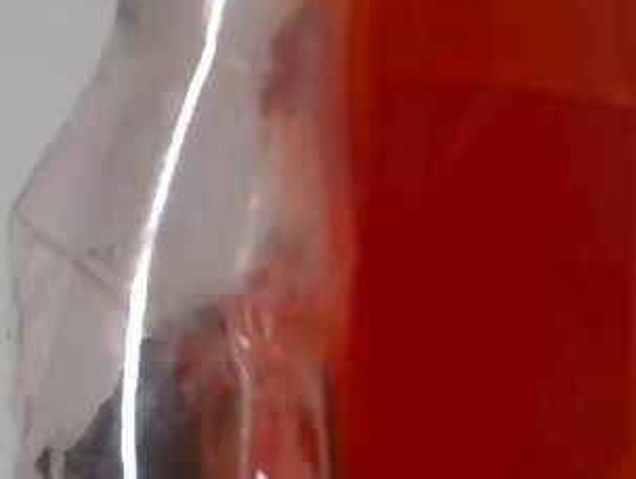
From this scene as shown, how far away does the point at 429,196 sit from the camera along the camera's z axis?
0.18 metres

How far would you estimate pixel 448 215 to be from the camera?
0.596 ft

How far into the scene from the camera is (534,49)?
7.42 inches

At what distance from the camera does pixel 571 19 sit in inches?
7.40

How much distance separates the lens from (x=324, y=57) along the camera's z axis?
0.609 feet

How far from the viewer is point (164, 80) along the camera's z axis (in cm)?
19.3

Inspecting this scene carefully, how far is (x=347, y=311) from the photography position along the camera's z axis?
17.4 centimetres

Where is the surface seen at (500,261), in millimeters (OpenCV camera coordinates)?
(39, 5, 181)

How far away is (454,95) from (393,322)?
0.05 metres

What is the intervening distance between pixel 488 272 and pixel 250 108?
0.209 ft

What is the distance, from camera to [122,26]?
196 millimetres

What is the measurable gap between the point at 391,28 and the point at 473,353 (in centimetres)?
7.4

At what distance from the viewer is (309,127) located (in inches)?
7.24

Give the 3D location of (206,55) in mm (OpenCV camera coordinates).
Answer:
(-26, -43, 192)

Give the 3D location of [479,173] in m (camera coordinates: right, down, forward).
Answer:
(0.035, -0.015, 0.185)
